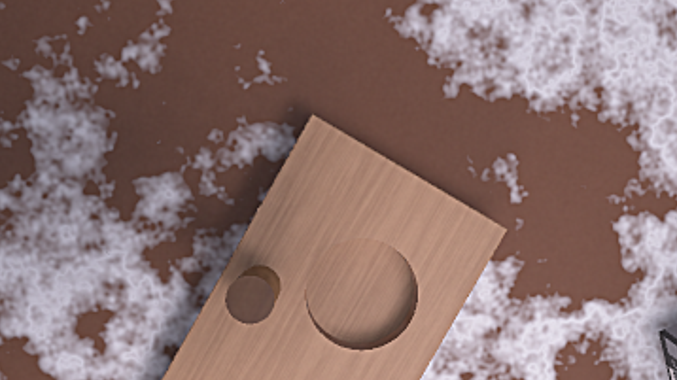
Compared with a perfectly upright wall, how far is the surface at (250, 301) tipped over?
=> about 90 deg
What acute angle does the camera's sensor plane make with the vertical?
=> about 88 deg
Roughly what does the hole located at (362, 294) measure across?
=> about 4.6 centimeters
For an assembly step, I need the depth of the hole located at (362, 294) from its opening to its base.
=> about 1.3 centimeters
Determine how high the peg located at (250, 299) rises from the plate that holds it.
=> about 3.9 centimeters
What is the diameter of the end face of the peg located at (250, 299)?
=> about 1.7 centimeters
